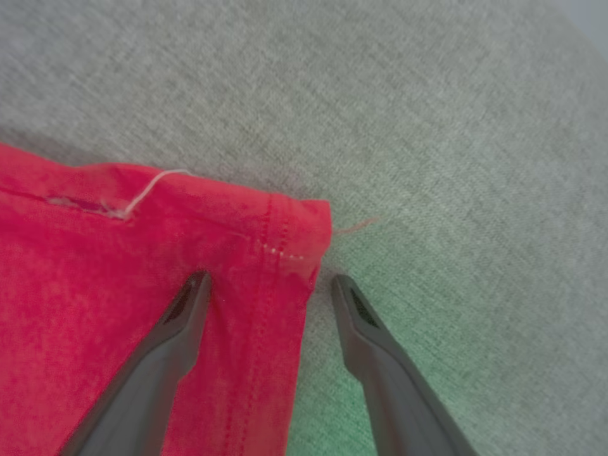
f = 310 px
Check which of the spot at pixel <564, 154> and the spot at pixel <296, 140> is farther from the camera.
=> The spot at pixel <564, 154>
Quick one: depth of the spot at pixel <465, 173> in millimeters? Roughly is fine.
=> 130 mm
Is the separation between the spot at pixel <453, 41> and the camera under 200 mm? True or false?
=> True
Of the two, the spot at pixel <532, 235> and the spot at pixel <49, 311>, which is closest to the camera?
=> The spot at pixel <49, 311>
